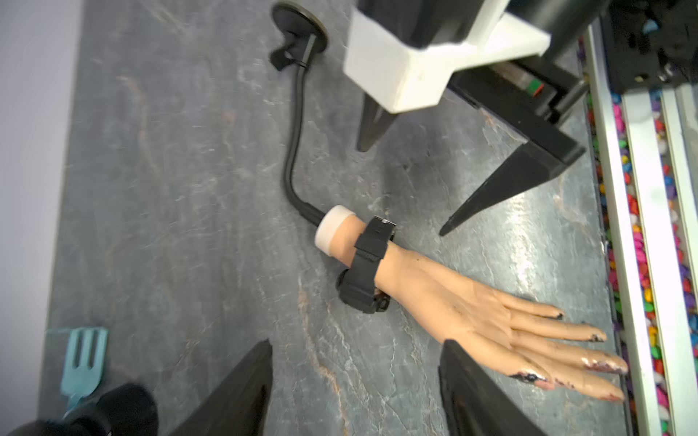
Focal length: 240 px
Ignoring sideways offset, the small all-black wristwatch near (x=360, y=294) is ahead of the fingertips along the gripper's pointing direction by 9.3 centimetres.
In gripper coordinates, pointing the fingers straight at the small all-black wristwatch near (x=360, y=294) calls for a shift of 0.7 centimetres to the right and 6.1 centimetres down.
